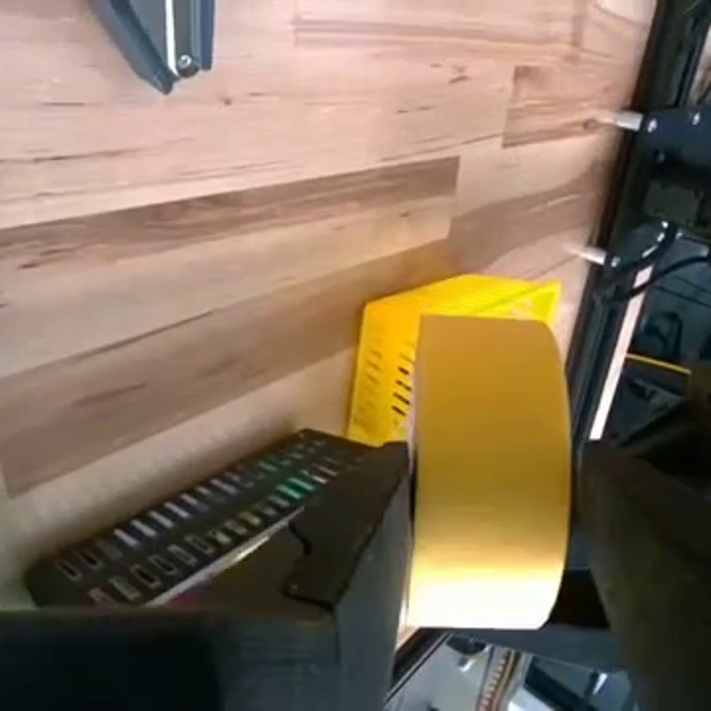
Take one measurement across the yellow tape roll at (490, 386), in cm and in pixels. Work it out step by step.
True size ≈ 5.5 cm
Edges: (484, 626), (497, 318)
Size in the image = sqrt((497 - 484)^2 + (626 - 318)^2) = 308 px
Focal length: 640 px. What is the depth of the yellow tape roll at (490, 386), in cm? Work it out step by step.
Depth = focal length * true size / size in the image = 640 * 5.5 / 308 = 11.4 cm
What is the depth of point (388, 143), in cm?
28.0
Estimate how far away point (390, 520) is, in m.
0.084
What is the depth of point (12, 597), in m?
0.216
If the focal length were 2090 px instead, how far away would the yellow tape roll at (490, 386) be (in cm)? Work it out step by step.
Depth = focal length * true size / size in the image = 2090 * 5.5 / 308 = 37.3 cm
